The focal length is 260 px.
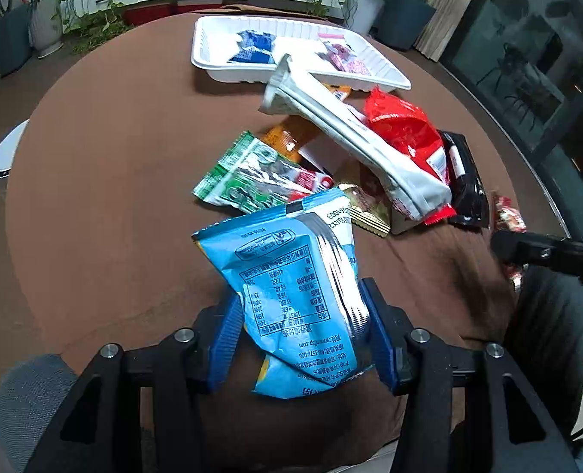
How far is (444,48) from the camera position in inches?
72.28

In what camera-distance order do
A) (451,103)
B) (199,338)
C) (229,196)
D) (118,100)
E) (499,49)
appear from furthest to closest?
(499,49) > (451,103) > (118,100) > (229,196) > (199,338)

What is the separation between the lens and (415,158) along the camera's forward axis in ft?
0.76

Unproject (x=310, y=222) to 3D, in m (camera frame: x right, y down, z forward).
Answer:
(0.007, -0.005, 0.103)

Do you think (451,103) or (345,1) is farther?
(345,1)

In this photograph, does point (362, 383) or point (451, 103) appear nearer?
point (362, 383)

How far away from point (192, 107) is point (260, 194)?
0.14 meters

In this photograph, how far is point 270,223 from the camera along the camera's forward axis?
0.334 feet

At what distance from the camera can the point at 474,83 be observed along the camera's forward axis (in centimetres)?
192.8

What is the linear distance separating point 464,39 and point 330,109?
3.03 meters

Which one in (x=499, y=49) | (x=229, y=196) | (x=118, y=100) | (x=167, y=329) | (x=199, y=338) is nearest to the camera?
(x=199, y=338)

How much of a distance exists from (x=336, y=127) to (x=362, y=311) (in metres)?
0.14

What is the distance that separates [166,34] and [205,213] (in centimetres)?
38.3

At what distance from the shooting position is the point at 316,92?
7.45 inches

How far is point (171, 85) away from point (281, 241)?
0.26 meters

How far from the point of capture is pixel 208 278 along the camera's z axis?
0.16m

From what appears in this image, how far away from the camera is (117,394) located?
0.05 meters

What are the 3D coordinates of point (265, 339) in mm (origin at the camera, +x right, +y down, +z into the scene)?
(-10, 40, 98)

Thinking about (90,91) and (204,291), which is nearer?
(204,291)

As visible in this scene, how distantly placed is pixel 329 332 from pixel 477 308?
0.581 feet

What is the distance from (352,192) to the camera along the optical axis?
0.659ft

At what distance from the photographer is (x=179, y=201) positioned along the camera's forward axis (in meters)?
0.18

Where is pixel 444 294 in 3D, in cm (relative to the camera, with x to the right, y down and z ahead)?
(12.3, 4.9, 18.6)
